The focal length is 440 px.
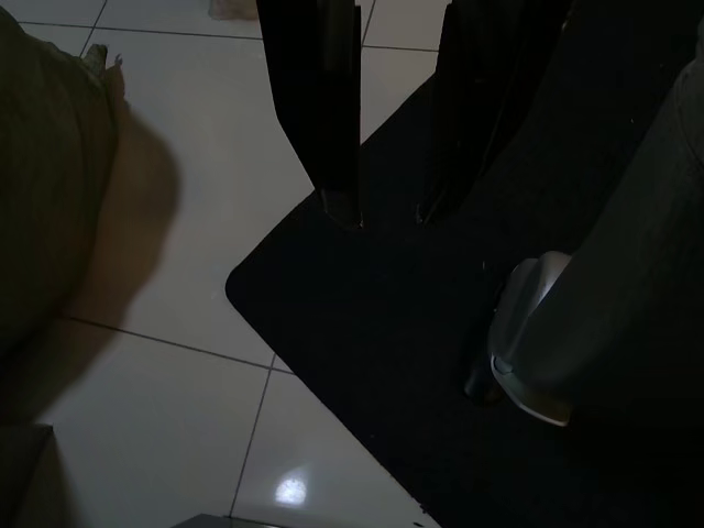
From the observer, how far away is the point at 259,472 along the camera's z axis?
0.543 m

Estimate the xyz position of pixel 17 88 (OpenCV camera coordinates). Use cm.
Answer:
(-34.7, -18.9, 44.7)

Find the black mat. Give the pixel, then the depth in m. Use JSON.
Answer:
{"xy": [440, 363], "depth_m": 0.555}

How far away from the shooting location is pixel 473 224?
0.596m

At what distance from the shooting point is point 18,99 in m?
0.448

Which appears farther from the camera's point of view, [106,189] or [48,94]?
[106,189]

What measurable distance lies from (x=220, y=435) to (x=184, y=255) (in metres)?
0.252

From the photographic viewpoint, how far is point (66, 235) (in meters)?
0.554

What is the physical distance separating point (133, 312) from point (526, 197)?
0.569m

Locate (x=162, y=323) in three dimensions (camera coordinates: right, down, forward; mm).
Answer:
(-263, 73, 601)

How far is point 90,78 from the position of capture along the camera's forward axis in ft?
2.096

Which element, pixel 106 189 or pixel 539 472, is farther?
pixel 106 189

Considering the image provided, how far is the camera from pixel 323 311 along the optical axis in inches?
23.15

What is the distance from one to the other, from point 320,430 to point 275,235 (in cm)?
27.0

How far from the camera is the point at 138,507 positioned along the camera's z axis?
54.0cm

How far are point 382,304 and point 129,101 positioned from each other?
0.526 metres

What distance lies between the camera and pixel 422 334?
1.860 ft
